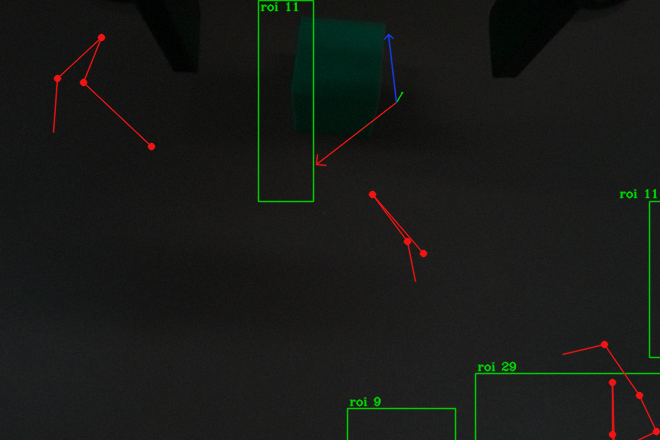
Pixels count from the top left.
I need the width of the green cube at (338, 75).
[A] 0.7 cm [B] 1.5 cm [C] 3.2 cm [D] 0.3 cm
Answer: [C]
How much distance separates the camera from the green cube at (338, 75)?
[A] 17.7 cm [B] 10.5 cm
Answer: [A]
